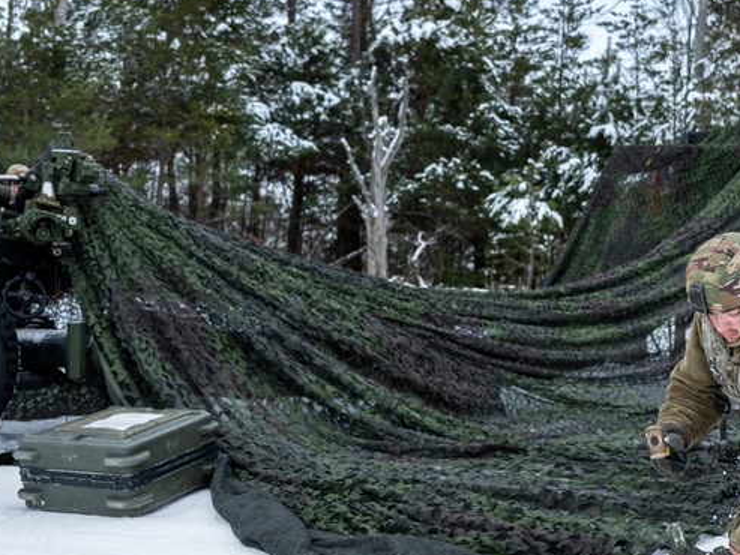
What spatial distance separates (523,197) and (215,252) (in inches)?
333

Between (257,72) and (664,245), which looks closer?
(664,245)

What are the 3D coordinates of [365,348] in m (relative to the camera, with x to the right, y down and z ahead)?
(-0.02, 0.33, 4.65)

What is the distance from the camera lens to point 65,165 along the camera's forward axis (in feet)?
14.3

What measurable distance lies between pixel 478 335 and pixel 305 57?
10.2m

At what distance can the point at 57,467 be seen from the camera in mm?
3518

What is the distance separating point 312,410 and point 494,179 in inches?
383

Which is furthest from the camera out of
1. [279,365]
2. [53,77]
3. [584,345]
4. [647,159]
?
[53,77]

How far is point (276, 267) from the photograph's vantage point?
4.89 m

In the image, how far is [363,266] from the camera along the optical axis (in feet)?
49.9

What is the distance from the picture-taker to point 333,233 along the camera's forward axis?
17275mm

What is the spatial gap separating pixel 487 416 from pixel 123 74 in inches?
447

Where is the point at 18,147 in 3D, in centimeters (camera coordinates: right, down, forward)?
(-438, -164, 1262)

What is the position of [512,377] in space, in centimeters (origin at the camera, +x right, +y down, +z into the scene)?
(74, 51, 509)

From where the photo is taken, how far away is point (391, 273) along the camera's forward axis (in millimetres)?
15944

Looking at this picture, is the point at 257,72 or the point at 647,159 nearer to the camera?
the point at 647,159

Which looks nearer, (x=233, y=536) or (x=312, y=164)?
(x=233, y=536)

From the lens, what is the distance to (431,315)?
5.11 m

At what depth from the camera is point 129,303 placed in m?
4.33

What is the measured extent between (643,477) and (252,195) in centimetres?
1239

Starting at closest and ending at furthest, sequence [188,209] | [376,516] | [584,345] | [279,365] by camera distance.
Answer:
[376,516]
[279,365]
[584,345]
[188,209]

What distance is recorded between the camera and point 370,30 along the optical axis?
15.3 metres

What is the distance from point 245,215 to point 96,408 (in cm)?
1253
